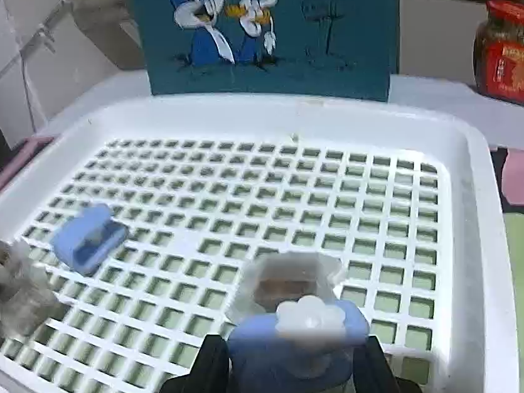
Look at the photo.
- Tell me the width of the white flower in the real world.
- 19 millimeters.
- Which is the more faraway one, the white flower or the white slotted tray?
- The white slotted tray.
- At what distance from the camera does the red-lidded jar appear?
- 287 millimeters.
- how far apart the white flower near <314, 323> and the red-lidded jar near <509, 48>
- 343 millimeters.
